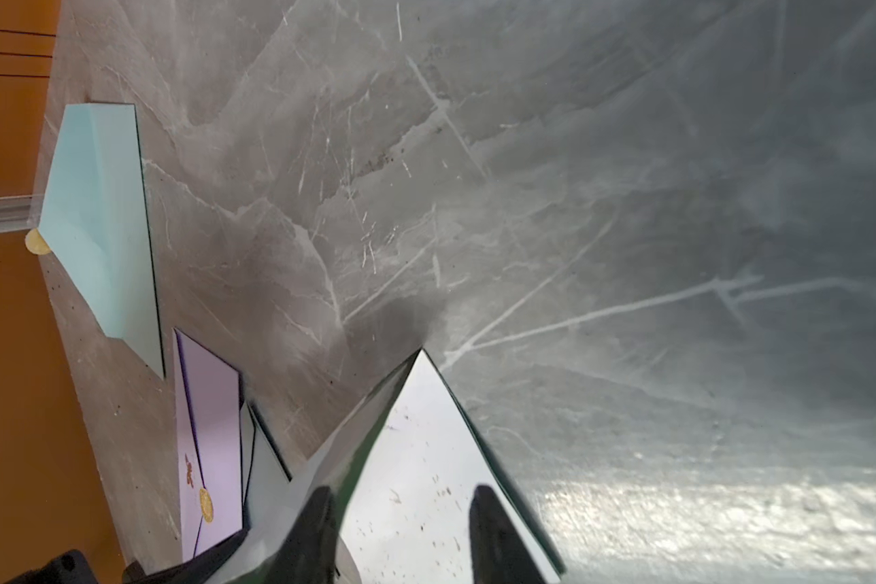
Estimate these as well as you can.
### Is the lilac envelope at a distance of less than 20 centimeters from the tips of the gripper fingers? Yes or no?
no

